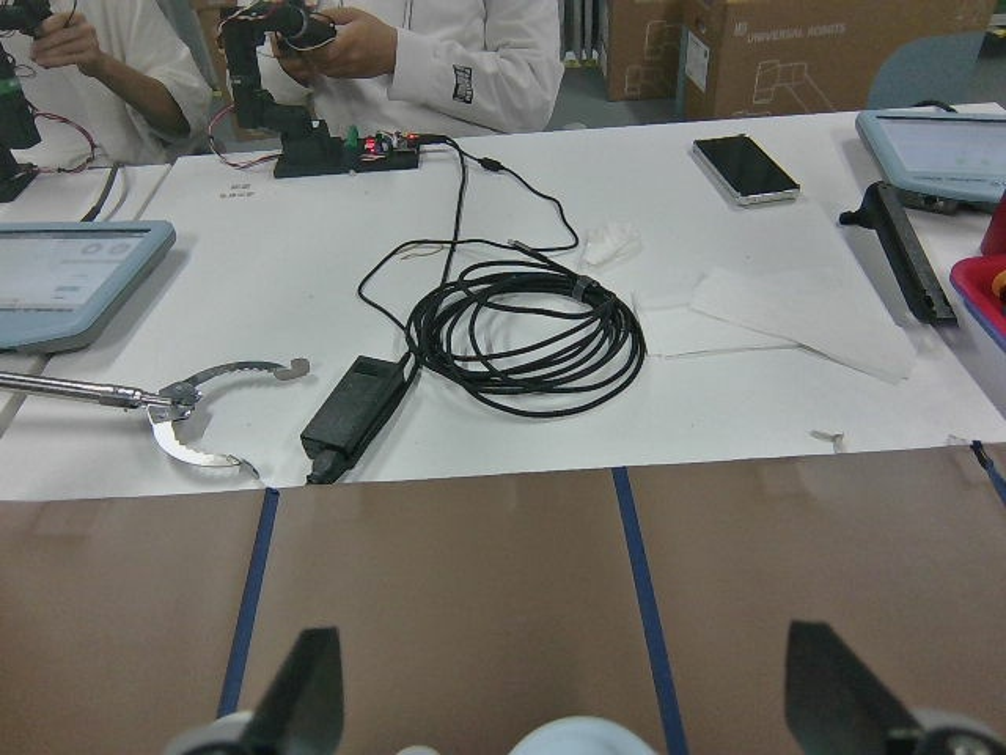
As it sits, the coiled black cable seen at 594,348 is 20 mm tall.
